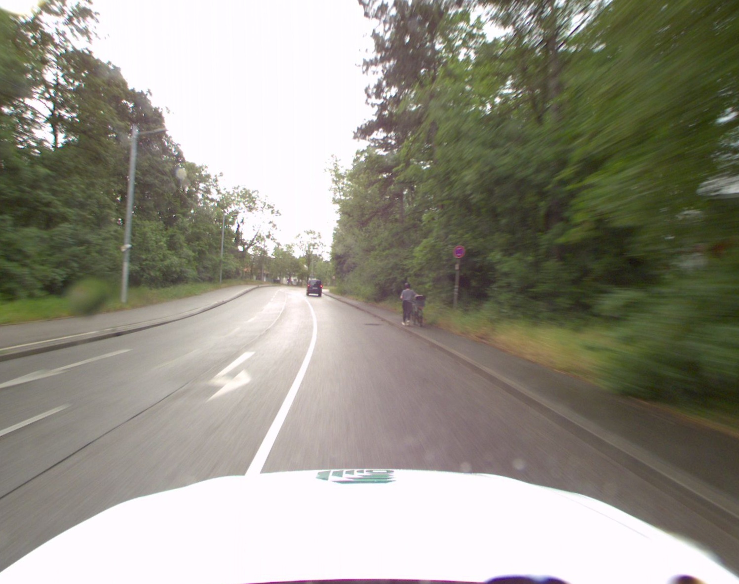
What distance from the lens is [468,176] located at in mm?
12387

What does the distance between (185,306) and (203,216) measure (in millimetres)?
33450

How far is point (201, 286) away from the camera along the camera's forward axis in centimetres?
4270

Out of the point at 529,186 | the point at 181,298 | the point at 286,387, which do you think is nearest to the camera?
the point at 286,387

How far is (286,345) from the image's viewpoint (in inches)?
497

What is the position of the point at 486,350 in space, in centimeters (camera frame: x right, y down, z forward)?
(258, 128, 1078)

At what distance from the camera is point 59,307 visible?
1663 centimetres

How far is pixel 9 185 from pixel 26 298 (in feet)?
18.6

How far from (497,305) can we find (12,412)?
1239 cm

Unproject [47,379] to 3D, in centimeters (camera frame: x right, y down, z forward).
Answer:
(-517, 139, 745)

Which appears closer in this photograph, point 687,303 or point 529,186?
point 687,303

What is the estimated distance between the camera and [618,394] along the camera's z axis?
6365 mm

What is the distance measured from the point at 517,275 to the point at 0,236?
18265 mm

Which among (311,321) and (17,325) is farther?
(311,321)

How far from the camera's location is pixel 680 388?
19.5 ft

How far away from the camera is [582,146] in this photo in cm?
603

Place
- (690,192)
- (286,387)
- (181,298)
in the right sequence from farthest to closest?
1. (181,298)
2. (286,387)
3. (690,192)

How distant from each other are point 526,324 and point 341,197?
3826 centimetres

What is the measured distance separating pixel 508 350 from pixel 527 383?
12.6ft

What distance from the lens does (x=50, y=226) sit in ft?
80.3

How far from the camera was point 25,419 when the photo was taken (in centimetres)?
542

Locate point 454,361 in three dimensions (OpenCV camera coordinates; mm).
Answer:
(1743, 1424, 10078)

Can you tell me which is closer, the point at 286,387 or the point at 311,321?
the point at 286,387
